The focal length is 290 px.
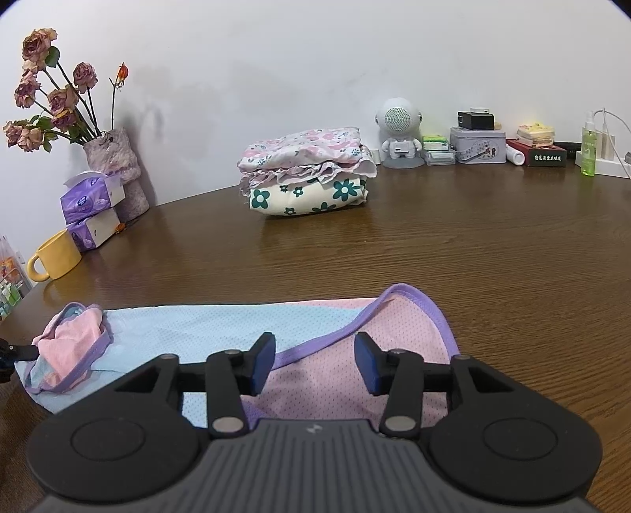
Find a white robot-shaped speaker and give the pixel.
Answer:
[399, 132]

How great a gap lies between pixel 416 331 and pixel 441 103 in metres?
0.557

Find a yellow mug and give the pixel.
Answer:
(57,257)

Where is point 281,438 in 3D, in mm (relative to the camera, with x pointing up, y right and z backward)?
(-36, -7, -54)

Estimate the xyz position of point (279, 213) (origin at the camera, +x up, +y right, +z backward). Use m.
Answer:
(0.069, -0.048, -0.366)

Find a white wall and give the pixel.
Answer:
(276,59)

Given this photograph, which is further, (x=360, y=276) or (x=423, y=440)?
(x=360, y=276)

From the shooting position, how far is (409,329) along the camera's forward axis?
7.55 inches

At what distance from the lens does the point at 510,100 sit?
45.8 centimetres

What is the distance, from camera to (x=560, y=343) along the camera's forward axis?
162mm

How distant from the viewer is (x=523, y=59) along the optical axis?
0.390m

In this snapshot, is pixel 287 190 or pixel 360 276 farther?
pixel 287 190

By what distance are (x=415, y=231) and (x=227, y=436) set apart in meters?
0.293

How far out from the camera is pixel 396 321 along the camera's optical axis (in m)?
0.200

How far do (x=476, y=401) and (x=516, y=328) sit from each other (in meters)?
0.164

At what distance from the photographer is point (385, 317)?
0.204 meters

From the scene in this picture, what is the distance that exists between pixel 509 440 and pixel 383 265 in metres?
0.221

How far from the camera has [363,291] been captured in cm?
23.7

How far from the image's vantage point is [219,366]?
82 mm

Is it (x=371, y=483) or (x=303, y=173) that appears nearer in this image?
(x=371, y=483)
